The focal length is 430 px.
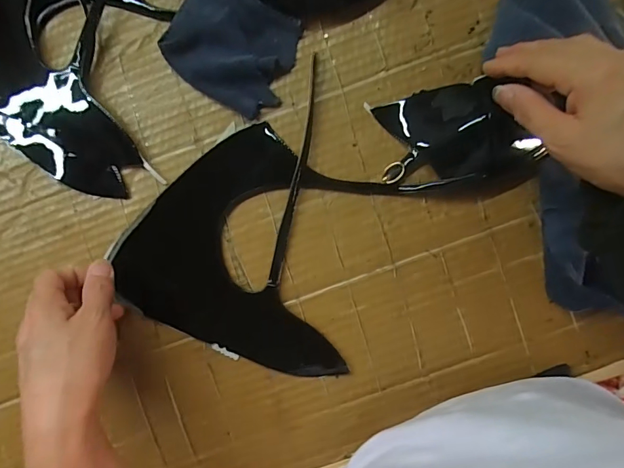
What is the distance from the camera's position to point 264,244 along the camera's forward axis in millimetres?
351

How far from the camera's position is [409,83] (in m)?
0.344

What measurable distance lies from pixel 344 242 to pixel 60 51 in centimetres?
28.5

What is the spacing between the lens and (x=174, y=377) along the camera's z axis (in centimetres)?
35.3

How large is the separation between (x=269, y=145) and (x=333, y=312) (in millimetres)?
146

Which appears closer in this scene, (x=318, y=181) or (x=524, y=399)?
(x=524, y=399)

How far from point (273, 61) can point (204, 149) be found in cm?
8.9

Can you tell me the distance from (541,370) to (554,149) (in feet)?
0.592

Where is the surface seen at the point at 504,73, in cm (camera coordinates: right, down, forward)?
(13.2, -11.0, 29.3)

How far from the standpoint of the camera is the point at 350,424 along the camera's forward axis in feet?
1.127

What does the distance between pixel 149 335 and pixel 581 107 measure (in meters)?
0.346

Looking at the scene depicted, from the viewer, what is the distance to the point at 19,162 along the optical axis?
360mm

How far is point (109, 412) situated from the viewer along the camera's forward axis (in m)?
0.357

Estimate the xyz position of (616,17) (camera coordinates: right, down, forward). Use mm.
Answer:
(236, -168, 329)

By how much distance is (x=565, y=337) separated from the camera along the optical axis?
33.6 centimetres

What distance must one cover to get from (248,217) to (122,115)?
0.442 feet

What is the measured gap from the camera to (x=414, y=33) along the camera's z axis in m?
0.341

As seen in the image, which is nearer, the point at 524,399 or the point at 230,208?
the point at 524,399

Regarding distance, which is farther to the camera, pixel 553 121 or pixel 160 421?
pixel 160 421

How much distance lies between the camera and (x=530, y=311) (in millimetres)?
339

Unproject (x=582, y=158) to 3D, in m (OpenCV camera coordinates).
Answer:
(0.159, -0.044, 0.250)
